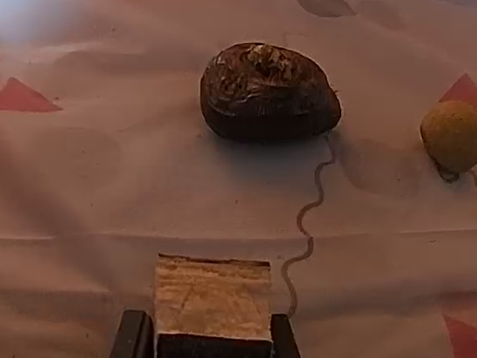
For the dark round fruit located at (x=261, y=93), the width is 0.047 m.
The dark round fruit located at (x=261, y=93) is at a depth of 0.171 m.
